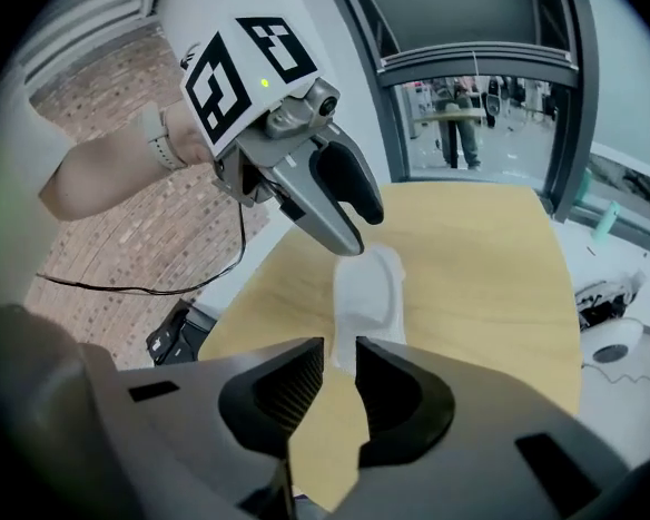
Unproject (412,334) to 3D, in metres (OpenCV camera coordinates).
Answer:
(0.105, 0.092, 0.180)

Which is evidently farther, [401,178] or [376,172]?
[401,178]

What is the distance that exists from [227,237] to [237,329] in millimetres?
1273

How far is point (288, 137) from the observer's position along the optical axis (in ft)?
0.333

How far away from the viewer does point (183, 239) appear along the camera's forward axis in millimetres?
1078

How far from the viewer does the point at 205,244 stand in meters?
1.217

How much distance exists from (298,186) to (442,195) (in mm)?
351

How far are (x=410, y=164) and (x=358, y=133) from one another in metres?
0.597

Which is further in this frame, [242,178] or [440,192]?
[440,192]

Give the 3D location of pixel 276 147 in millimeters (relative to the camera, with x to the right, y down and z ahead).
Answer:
(-33, -75, 98)

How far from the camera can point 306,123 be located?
0.099 meters

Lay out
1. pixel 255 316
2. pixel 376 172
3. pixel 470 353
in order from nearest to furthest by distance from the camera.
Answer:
1. pixel 470 353
2. pixel 255 316
3. pixel 376 172

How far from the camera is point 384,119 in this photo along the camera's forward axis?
0.634 metres

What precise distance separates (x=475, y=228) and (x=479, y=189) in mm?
138

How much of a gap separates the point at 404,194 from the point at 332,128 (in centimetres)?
30.4

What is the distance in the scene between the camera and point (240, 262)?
4.811ft

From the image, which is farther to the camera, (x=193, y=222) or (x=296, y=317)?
(x=193, y=222)

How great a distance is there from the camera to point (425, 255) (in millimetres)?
238

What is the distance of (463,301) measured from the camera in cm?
17.2

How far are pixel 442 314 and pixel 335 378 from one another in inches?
6.09

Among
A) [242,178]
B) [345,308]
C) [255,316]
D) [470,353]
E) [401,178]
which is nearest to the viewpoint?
[242,178]

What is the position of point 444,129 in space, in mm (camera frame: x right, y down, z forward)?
(1120, -1233, 1108)

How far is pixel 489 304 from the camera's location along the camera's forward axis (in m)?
0.151
